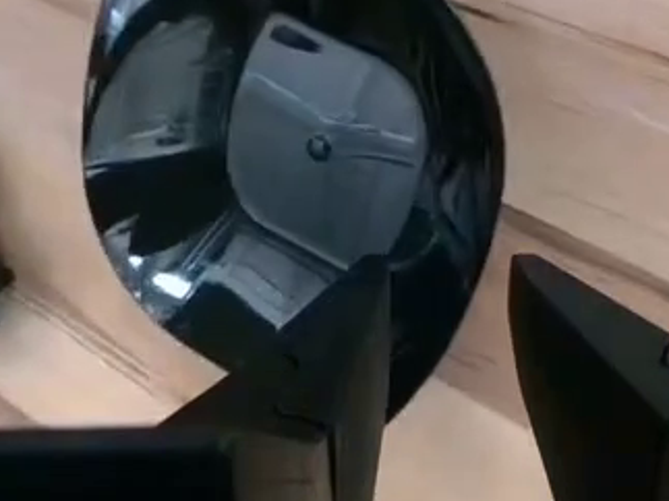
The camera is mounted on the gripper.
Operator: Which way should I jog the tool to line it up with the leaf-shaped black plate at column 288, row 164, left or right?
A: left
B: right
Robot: A: left
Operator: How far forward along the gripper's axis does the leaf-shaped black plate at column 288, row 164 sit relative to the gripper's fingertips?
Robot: 0.020 meters
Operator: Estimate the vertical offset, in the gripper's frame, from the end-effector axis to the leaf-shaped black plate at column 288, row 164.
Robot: up 0.012 meters
